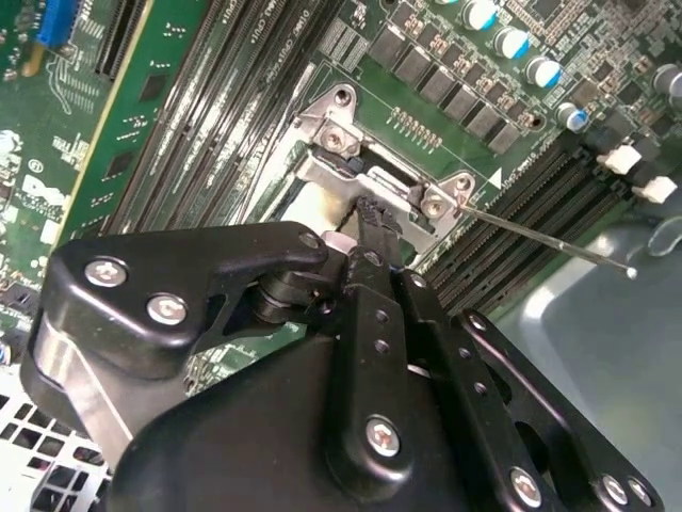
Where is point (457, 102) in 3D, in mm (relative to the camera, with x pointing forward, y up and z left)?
(139, 50, -39)

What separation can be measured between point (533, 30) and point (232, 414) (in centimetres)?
14.1

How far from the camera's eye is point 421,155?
0.16 meters

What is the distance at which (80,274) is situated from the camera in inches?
2.60

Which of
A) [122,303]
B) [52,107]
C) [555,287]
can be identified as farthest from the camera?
[555,287]

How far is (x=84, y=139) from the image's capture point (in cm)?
15.4

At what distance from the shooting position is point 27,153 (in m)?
0.16

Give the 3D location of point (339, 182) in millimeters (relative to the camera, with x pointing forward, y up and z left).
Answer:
(156, 26, 0)

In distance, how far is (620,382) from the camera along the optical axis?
143 millimetres

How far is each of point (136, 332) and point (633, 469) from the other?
101 mm

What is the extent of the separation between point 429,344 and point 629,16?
0.12 meters

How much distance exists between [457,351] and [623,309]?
10.2 cm

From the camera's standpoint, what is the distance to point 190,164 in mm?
157

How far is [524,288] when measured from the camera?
0.19 m

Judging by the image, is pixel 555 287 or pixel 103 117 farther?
pixel 555 287

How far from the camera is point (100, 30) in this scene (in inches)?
5.28

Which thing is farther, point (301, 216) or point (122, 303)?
point (301, 216)

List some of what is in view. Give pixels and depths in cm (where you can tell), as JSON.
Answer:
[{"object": "cover", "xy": [333, 176], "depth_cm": 15.5}, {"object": "thin wire locking lever", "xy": [553, 244]}]
